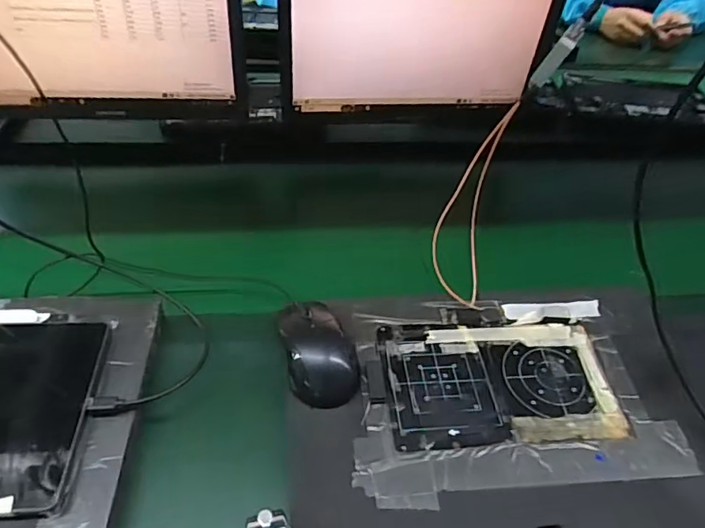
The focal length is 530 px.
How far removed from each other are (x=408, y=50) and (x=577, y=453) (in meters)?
0.524

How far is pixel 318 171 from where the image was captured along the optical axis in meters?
0.803

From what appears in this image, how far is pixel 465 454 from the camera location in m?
0.443

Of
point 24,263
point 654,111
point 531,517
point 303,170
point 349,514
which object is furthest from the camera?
point 654,111

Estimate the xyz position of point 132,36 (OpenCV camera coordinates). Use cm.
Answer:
(-27.3, -28.2, 66.0)

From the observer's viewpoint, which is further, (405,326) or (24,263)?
(24,263)

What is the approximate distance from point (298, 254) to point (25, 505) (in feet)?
1.634

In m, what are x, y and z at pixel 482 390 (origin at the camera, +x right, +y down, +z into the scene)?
(0.119, 0.116, 0.488)

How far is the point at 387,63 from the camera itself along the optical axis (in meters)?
0.718

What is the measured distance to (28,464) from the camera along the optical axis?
397 millimetres

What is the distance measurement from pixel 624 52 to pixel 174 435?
1.226 metres

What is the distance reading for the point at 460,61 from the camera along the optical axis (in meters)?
0.723

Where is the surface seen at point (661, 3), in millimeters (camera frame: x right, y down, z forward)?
(703, -593, 1213)

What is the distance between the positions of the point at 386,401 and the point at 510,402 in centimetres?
11.2

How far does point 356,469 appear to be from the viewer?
42.6 centimetres

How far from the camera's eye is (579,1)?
3.949 feet

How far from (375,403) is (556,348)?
193mm

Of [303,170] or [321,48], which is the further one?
[303,170]

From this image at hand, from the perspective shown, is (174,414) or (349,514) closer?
(349,514)

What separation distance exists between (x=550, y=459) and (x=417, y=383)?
0.412 ft

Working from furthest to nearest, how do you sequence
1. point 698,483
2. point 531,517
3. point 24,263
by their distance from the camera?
point 24,263 → point 531,517 → point 698,483

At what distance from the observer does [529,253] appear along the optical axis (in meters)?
0.629

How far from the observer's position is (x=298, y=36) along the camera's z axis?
2.195 ft
